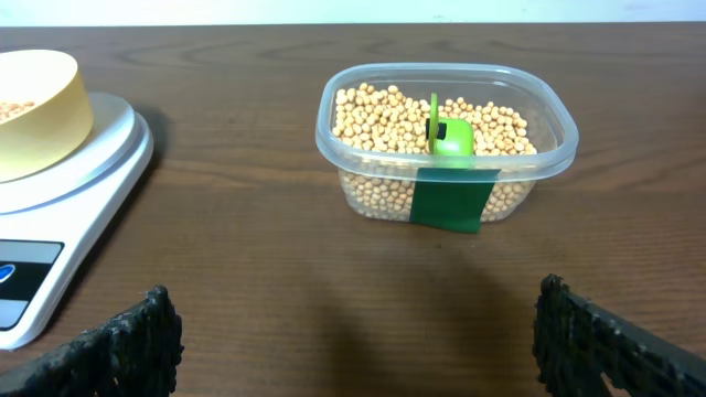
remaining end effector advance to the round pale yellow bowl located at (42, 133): 15.4 centimetres
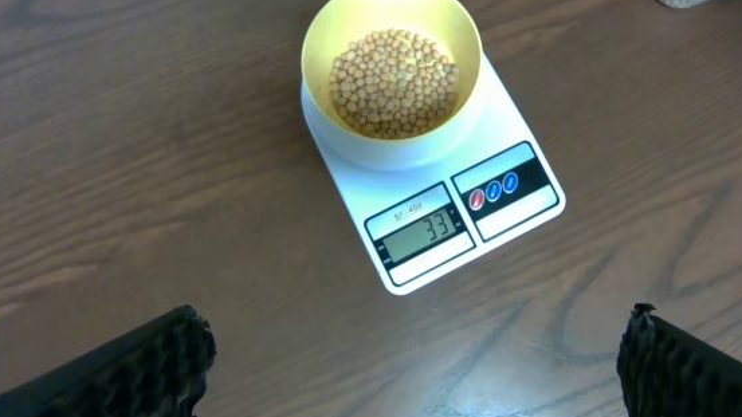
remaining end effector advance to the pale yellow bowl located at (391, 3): 26.7 centimetres
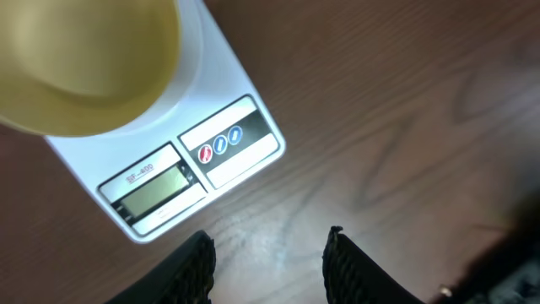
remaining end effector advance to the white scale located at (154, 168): 11.8 centimetres
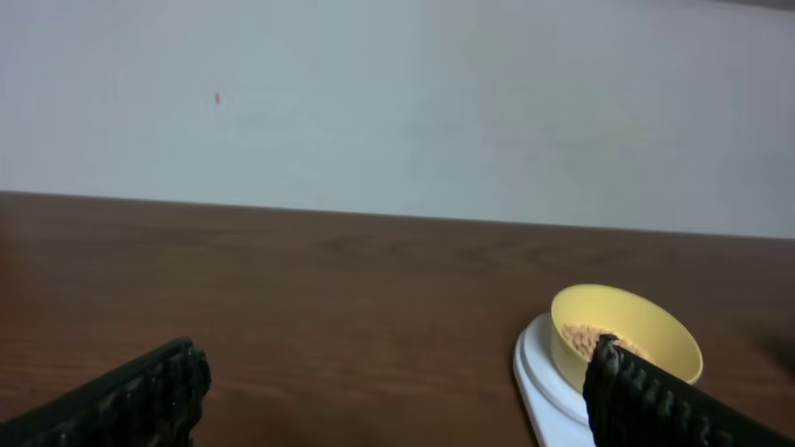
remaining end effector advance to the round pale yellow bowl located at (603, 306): 24.5 centimetres
